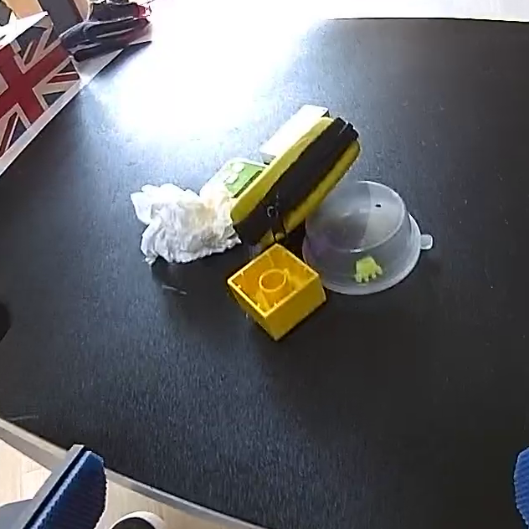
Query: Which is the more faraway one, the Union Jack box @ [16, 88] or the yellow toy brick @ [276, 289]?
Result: the Union Jack box
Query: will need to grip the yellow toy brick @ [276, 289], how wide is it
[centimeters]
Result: approx. 3.5 cm
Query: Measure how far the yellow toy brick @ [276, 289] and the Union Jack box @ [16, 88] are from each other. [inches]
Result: approx. 17.1 in
